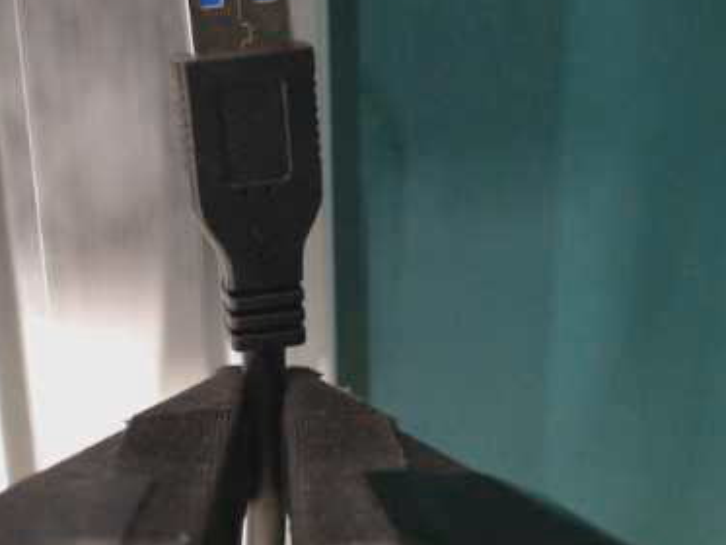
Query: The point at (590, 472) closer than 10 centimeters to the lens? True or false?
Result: false
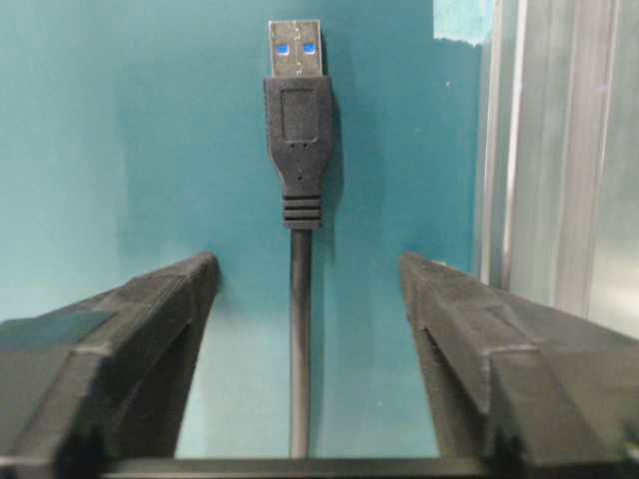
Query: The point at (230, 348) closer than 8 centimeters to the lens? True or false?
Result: false
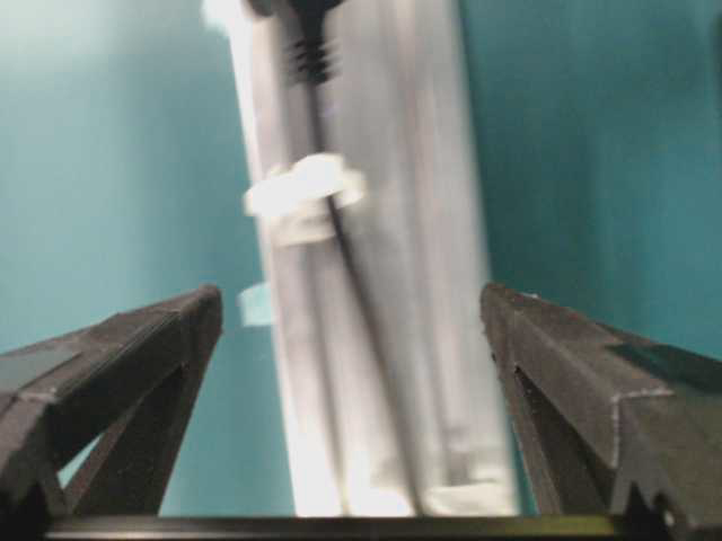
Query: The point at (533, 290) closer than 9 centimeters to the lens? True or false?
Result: false
